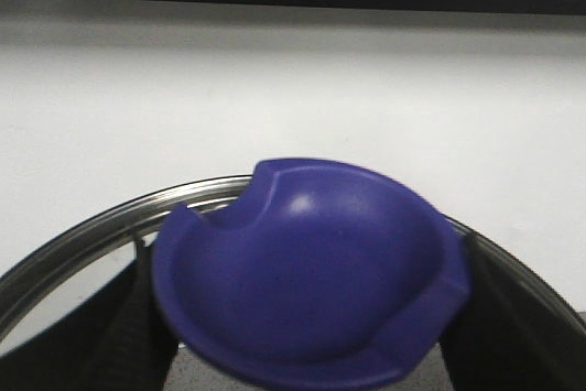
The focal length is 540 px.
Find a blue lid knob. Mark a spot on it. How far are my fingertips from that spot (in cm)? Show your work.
Where the fingertips would meet: at (314, 273), depth ~ 11.6 cm
Blue lid knob: at (317, 286), depth ~ 11.0 cm
Ahead = object depth - fingertip depth = 11.0 - 11.6 = -0.6 cm
Right of the fingertips ~ 0.1 cm
Down from the fingertips ~ 0.1 cm
Total distance = sqrt(ahead**2 + right**2 + down**2) = sqrt((-0.6)**2 + 0.1**2 + 0.1**2) = 0.6 cm
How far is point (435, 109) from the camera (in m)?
0.42
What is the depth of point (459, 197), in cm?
45.5
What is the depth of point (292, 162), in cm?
12.6
